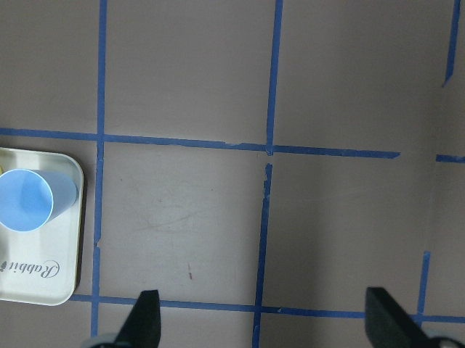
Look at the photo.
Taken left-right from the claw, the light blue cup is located 29cm left.
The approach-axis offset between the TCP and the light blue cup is 31cm.
